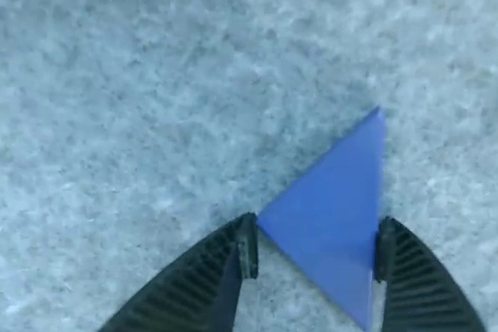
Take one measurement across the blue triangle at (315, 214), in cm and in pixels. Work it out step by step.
Actual size ≈ 3.3 cm
Endpoints: (262, 210), (378, 219)
Size in the image = √((378 - 262)² + (219 - 210)²) = 116 px
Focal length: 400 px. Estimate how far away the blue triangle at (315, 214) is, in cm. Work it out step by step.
Depth = focal length × actual size / size in the image = 400 × 3.3 / 116 = 11.4 cm
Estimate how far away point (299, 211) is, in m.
0.113
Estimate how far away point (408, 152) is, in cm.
11.3
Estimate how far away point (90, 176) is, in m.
0.123
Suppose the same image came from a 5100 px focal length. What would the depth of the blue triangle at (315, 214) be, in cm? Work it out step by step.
Depth = focal length × actual size / size in the image = 5100 × 3.3 / 116 = 145.1 cm
